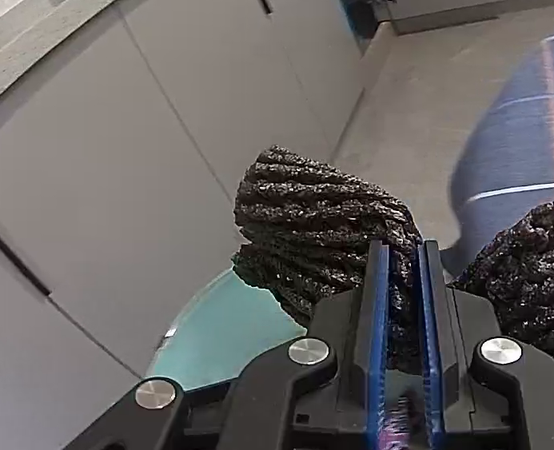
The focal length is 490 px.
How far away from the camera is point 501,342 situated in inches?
3.07

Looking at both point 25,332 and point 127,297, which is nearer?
point 25,332

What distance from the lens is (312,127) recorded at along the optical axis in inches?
49.56

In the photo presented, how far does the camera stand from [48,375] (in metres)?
0.621

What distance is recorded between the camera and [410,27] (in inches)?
70.61

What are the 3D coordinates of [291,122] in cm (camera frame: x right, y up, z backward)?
(3.2, 24.4, -116.9)

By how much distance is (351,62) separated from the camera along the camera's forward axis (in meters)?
1.447

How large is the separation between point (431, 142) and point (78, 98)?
968 millimetres

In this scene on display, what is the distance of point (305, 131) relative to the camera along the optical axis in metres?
1.223

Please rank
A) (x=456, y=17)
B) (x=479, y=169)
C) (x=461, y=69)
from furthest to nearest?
(x=456, y=17) → (x=461, y=69) → (x=479, y=169)

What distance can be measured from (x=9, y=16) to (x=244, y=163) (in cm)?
75.6

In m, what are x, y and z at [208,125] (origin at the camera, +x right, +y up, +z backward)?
(-0.133, 0.182, -0.918)

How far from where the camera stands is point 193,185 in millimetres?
890

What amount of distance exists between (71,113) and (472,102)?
113.3cm

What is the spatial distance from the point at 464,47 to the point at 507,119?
57.61 inches

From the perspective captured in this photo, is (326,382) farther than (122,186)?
No

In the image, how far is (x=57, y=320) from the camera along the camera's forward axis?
0.642 metres

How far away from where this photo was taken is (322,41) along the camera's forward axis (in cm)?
129.6

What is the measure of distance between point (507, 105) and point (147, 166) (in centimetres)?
60.6

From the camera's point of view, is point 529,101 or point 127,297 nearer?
point 529,101

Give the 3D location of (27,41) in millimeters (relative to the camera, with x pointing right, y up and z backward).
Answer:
(-347, 218, -568)

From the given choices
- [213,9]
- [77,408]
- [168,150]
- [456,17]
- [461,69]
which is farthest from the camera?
[456,17]

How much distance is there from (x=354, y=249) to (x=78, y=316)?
645 mm
